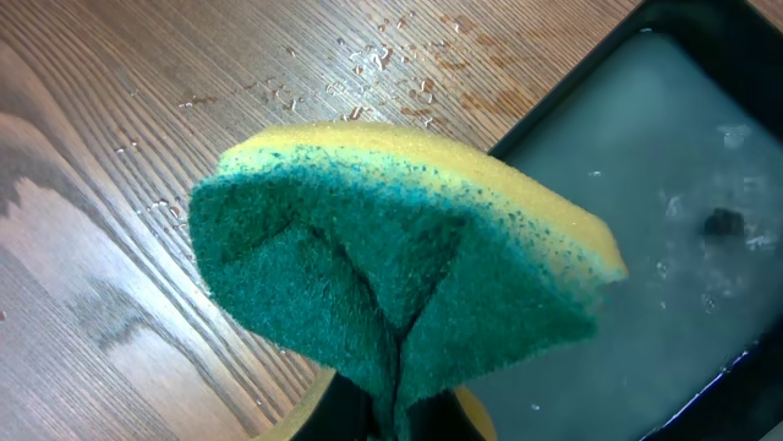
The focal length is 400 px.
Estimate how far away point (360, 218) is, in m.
0.065
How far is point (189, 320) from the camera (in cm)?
25.4
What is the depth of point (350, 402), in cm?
6.6
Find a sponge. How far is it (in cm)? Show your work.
Pixel: (393, 255)
Edges: (252, 137), (526, 357)
Apparent span = √((526 − 252)² + (357 − 137)²) = 351 px
Physical span ≈ 5.9 cm
Depth = focal length × physical span ÷ apparent span = 400 × 5.9 ÷ 351 = 6.7 cm
